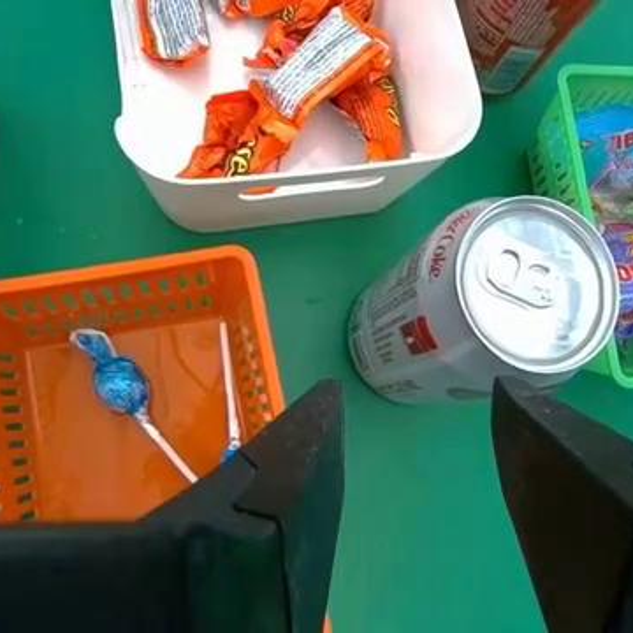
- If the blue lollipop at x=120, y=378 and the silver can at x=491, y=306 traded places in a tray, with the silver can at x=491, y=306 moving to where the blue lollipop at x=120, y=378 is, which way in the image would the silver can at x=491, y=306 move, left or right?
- Left
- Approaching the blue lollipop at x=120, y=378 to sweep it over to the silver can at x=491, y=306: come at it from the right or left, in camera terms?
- Left
